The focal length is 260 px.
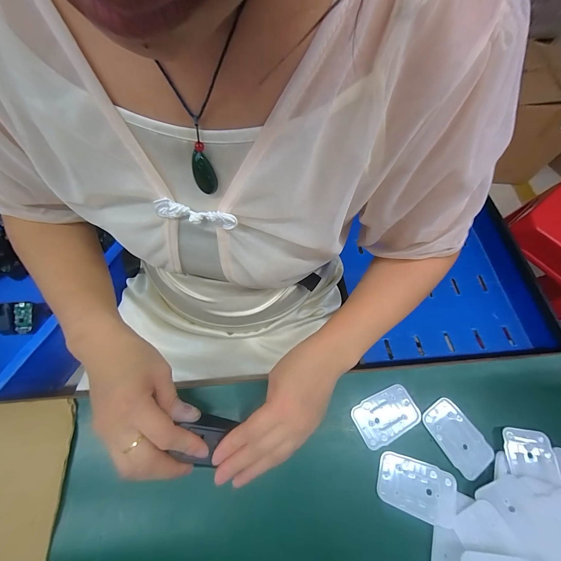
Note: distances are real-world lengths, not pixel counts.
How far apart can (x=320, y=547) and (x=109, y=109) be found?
0.388m

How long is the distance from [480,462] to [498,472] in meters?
0.015

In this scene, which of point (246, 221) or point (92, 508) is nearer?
point (246, 221)

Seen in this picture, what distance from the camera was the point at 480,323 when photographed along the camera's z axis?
2.048ft

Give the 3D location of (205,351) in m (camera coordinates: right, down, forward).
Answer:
(-0.130, 0.122, 0.448)

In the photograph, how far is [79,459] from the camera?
0.845 feet

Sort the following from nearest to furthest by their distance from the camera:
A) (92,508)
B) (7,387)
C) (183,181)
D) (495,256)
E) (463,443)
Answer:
(183,181) < (92,508) < (463,443) < (7,387) < (495,256)

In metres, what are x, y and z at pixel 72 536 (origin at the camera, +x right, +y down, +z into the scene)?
(-0.183, 0.226, 0.229)

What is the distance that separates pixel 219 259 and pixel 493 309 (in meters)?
0.706

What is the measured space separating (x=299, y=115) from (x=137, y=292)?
426 mm

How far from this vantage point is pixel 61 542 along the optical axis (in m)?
0.228

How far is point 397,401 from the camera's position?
287mm

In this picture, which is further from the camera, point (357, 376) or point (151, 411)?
point (357, 376)

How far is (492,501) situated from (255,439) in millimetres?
228

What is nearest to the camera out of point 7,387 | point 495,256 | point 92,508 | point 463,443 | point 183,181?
point 183,181

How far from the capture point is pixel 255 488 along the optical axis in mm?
261

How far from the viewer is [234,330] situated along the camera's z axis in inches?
16.69

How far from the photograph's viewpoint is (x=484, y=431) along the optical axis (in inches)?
10.86

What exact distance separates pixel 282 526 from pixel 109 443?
0.588 feet

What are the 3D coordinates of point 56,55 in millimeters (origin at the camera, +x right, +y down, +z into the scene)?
(-125, -126, 145)

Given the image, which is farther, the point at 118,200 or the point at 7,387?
the point at 7,387

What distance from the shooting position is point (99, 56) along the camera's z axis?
146mm

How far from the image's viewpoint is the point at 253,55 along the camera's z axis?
0.447ft
